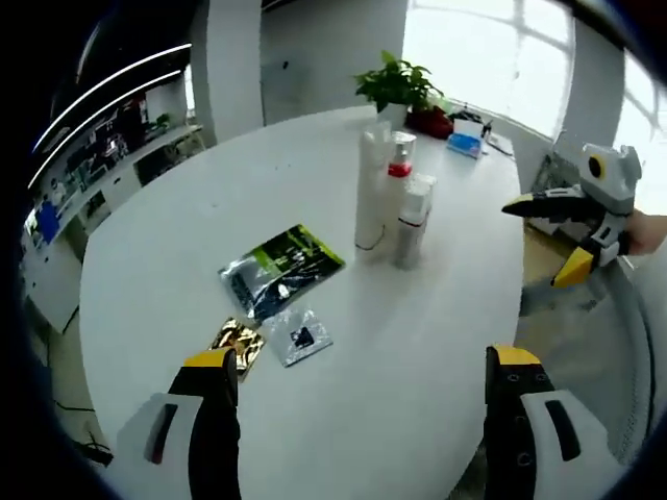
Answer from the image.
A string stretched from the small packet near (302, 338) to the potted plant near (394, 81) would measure 39.3 inches.
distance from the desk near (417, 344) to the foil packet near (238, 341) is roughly 8.2 inches
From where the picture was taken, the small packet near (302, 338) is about 9.1 inches away.
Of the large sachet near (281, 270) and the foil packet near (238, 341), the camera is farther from the large sachet.
